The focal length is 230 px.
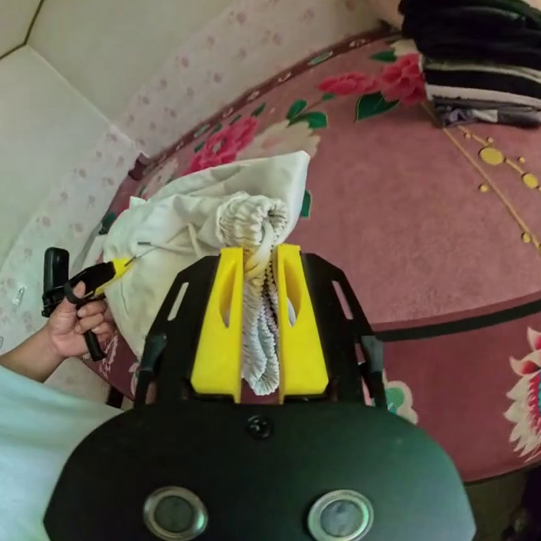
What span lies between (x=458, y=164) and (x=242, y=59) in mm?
2025

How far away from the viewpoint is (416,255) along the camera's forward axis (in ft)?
1.331

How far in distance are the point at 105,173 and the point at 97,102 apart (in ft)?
2.976

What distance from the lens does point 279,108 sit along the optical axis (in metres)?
1.159

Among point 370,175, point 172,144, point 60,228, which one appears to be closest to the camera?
point 370,175

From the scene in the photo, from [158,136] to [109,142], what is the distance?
0.610 meters

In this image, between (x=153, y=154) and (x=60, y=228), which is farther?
(x=153, y=154)

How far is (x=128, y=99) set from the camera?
1818 millimetres

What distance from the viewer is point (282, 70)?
62.33 inches

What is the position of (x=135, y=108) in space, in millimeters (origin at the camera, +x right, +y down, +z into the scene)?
(-1489, -1777, 1914)

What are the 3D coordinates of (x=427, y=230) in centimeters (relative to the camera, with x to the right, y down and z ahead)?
(32.2, -7.5, 41.2)

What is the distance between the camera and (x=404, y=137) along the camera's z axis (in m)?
0.556

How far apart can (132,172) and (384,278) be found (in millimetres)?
2849

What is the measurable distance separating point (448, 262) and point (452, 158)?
30.2 cm

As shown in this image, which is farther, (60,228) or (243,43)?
(60,228)

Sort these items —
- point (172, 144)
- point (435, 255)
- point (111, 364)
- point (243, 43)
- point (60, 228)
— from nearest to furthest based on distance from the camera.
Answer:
point (435, 255)
point (111, 364)
point (243, 43)
point (60, 228)
point (172, 144)

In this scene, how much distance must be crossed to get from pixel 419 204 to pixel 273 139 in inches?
29.99

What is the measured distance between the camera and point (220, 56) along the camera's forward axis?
58.08 inches

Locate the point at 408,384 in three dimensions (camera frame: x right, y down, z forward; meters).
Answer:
(0.214, 0.178, 0.305)

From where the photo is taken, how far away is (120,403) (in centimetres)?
201.3

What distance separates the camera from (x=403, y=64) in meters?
0.746

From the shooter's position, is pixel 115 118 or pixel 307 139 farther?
pixel 115 118

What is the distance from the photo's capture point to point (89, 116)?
1.811 meters
